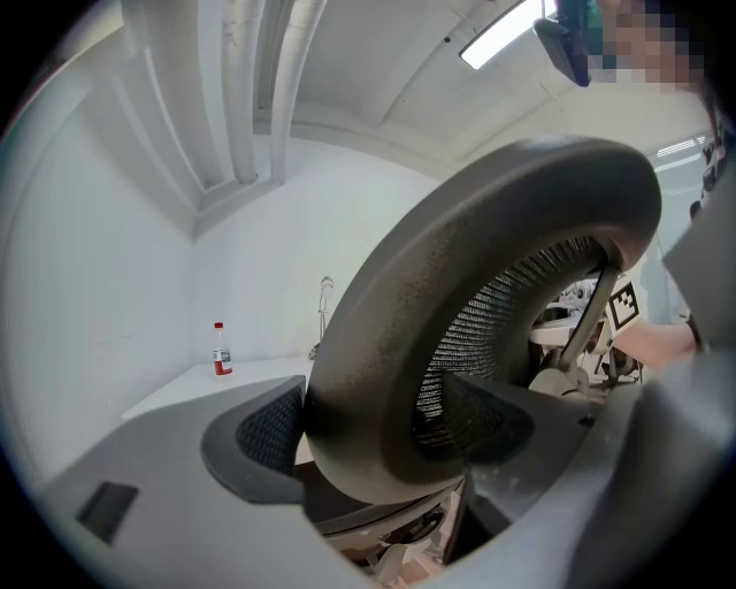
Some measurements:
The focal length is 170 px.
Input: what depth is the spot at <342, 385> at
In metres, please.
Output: The camera is 0.08 m from the spot at <342, 385>.
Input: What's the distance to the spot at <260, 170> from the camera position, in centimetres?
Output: 92 cm, roughly.
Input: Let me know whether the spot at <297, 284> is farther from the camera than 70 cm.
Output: yep
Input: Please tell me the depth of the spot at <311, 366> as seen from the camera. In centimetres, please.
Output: It's 74 cm away.
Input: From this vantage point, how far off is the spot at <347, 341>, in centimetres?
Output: About 8 cm from the camera.
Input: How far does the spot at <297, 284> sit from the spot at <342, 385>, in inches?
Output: 39 in
